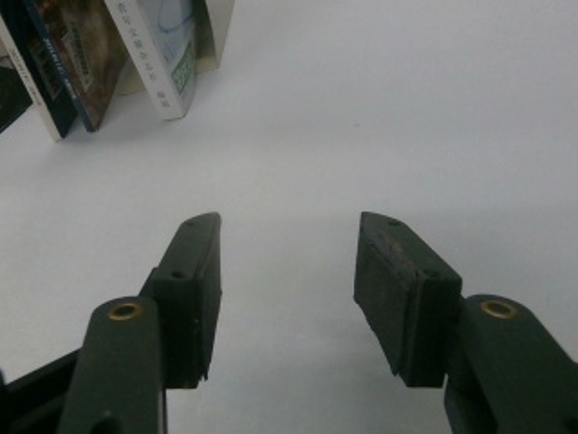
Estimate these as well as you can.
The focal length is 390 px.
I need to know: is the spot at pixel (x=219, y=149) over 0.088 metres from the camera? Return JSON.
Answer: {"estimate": true}
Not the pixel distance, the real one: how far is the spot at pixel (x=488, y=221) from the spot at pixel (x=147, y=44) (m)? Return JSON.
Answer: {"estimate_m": 0.187}
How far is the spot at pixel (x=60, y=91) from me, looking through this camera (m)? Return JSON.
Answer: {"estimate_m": 0.263}
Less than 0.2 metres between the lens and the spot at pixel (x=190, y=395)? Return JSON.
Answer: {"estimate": true}
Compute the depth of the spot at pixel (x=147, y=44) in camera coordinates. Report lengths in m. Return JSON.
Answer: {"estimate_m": 0.208}
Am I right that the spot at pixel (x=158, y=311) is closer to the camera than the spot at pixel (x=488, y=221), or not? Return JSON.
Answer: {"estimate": true}
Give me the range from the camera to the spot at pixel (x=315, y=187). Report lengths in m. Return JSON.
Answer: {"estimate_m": 0.175}
